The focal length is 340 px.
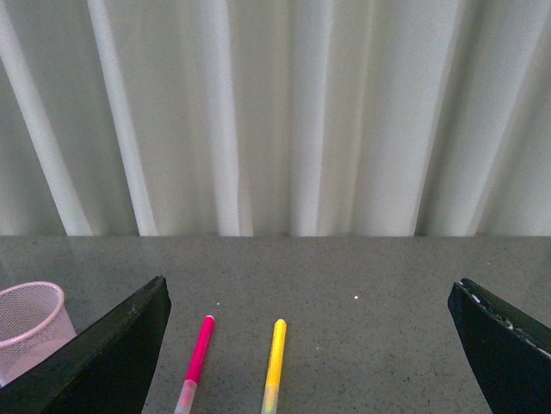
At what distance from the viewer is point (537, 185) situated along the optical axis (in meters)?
0.585

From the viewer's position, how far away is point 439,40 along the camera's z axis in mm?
464

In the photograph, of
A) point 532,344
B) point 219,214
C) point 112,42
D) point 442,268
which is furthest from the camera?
point 219,214

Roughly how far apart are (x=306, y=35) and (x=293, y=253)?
0.343m

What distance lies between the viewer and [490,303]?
8.3 cm

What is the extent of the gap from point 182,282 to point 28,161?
367 mm

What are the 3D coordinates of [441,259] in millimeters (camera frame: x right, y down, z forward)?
(281, 81, 580)

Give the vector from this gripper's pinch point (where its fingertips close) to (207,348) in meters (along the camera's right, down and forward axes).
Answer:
(-0.092, 0.147, 0.321)

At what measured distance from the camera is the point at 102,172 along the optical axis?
629 millimetres

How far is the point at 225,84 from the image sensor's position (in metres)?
0.503

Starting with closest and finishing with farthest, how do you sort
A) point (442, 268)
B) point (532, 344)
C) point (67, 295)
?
point (532, 344)
point (67, 295)
point (442, 268)

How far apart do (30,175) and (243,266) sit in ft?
1.412

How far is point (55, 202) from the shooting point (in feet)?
2.021

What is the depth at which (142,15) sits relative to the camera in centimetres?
46.9

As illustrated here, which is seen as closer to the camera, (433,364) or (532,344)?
(532,344)

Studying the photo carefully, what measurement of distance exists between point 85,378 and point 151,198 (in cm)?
57.6

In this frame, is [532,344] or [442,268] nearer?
[532,344]

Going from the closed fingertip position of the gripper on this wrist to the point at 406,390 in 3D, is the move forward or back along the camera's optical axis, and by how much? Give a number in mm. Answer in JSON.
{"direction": "forward", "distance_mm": 271}

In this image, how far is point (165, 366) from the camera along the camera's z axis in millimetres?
400

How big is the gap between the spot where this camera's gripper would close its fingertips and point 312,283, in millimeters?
440

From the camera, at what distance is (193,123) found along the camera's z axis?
0.581 meters

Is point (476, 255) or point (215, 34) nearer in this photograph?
point (215, 34)

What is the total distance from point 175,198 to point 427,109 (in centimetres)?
45.2

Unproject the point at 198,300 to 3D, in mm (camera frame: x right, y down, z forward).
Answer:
(-112, 130, 498)

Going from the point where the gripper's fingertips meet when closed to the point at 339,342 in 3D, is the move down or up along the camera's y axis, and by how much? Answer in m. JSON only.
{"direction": "down", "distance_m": 0.142}

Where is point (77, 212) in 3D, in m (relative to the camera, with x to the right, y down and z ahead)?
(-0.362, 0.002, 0.623)

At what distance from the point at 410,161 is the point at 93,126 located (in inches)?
21.36
